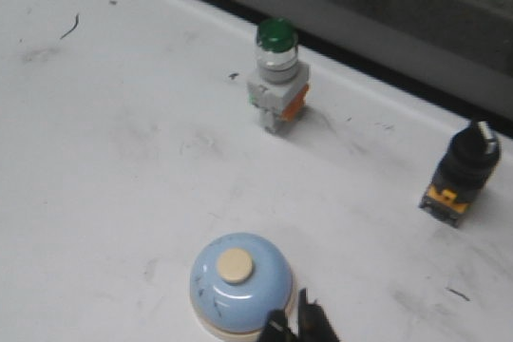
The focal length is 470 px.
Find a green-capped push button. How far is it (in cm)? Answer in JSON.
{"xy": [276, 35], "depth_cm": 28.4}
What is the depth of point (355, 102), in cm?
36.3
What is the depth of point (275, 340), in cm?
9.3
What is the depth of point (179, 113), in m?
0.358
